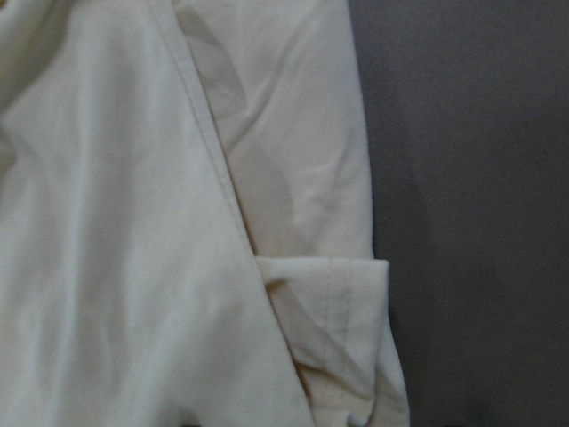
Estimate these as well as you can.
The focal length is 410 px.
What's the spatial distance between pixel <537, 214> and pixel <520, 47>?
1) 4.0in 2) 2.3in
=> 2) 2.3in
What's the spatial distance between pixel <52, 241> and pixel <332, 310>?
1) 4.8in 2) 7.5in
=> 1) 4.8in
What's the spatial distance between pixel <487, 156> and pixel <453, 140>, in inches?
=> 0.5in
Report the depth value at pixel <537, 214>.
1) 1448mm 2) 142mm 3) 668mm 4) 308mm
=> 2) 142mm
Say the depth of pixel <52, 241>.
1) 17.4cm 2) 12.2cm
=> 1) 17.4cm
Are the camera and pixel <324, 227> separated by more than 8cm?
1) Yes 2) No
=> 1) Yes
